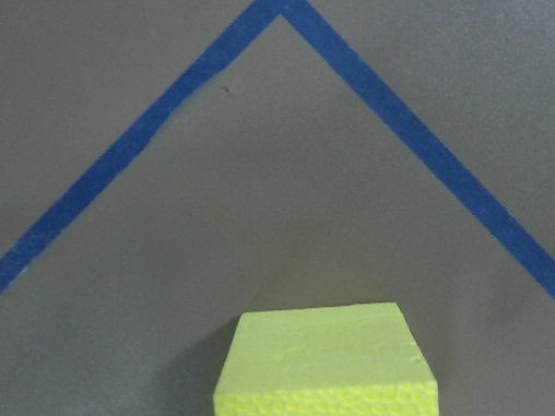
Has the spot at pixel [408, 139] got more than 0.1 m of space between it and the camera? Yes
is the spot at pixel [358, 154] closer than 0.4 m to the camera Yes
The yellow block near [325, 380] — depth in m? 0.140 m
